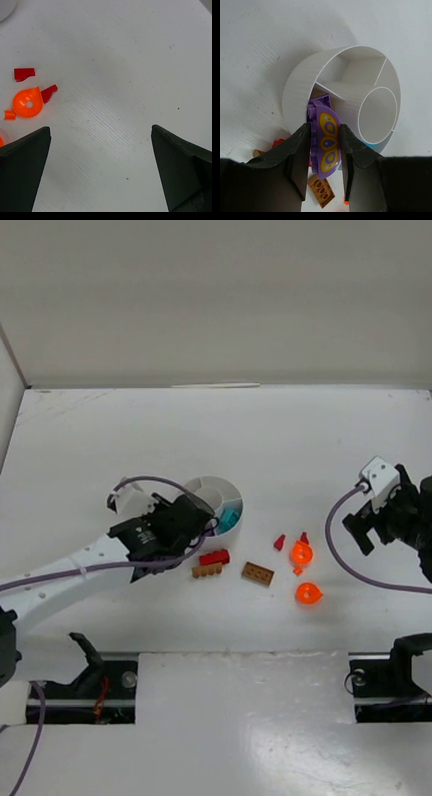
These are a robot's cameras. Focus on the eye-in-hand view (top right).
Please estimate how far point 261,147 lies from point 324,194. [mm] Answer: 148 mm
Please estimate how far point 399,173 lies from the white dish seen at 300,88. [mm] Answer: 153 mm
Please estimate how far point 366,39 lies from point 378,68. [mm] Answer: 130 mm
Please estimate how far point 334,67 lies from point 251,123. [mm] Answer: 141 mm
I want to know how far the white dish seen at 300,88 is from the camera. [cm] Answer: 17.5 cm
